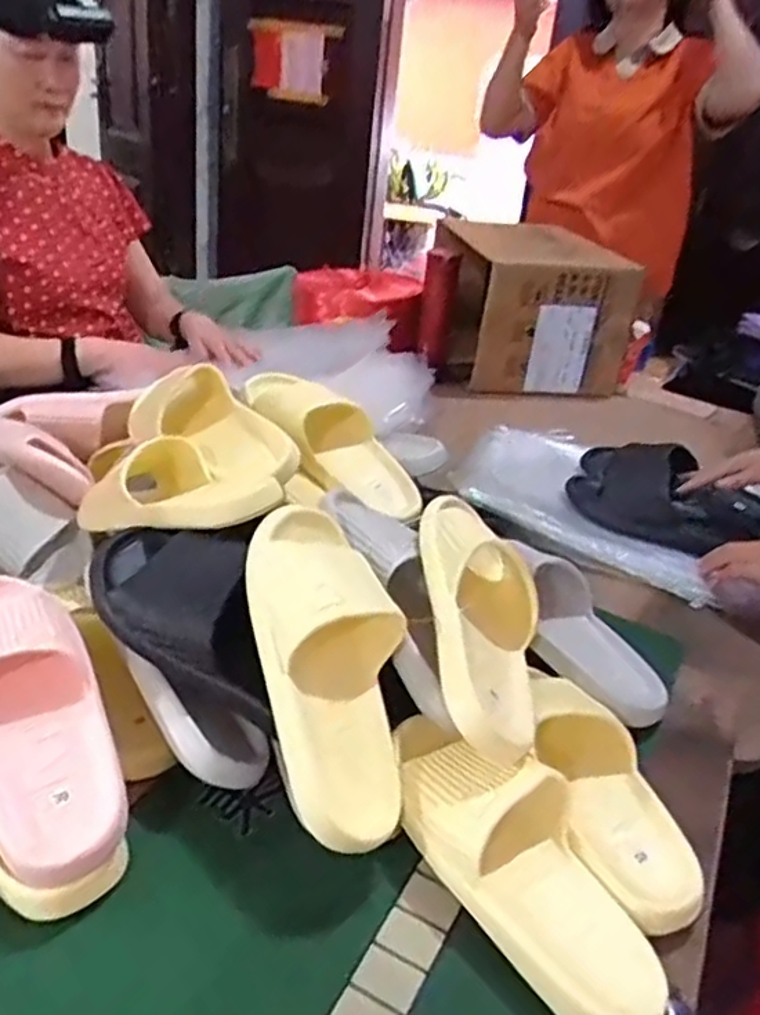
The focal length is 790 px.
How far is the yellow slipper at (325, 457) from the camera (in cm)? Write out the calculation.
Opposite edges: (278, 373), (405, 522)
True size across the view: about 21.9 cm
Size in the image = sqrt((405 - 278)^2 + (522 - 373)^2) = 196 px
Distance from the camera = focal length * true size / size in the image = 790 * 21.9 / 196 = 88.3 cm
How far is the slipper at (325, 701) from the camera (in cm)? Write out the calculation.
Opposite edges: (305, 506), (373, 850)
True size across the view: about 26.1 cm
Size in the image = sqrt((373 - 305)^2 + (850 - 506)^2) = 351 px
Distance from the camera = focal length * true size / size in the image = 790 * 26.1 / 351 = 58.7 cm
